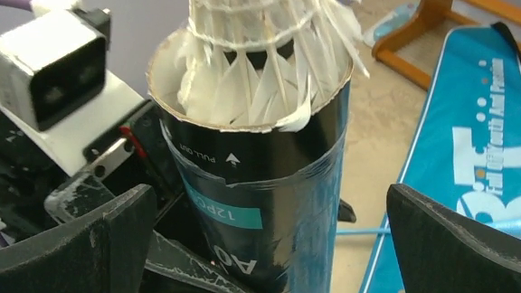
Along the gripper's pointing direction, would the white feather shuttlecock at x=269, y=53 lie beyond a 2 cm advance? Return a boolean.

False

